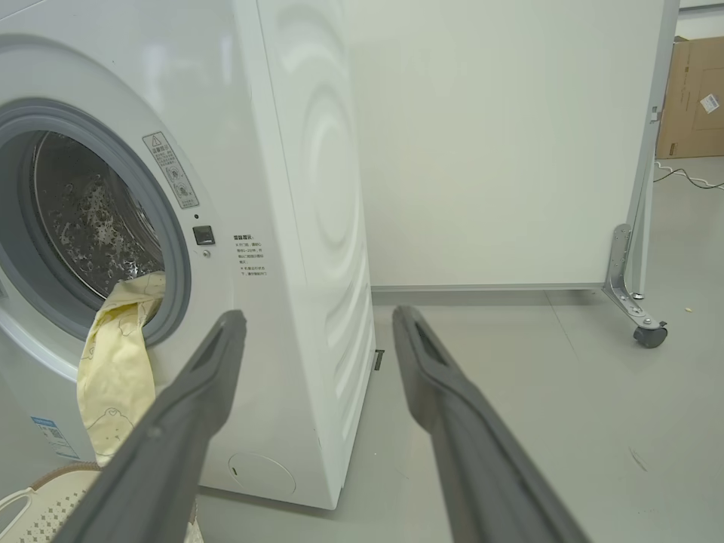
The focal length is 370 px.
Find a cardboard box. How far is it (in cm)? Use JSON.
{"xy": [712, 61], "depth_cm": 154.5}
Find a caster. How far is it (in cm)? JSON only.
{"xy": [648, 338], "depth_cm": 79.6}
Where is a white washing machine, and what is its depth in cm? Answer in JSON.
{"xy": [112, 138], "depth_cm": 39.1}
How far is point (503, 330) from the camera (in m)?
0.95
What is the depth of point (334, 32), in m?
0.51
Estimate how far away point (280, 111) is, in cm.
37.1
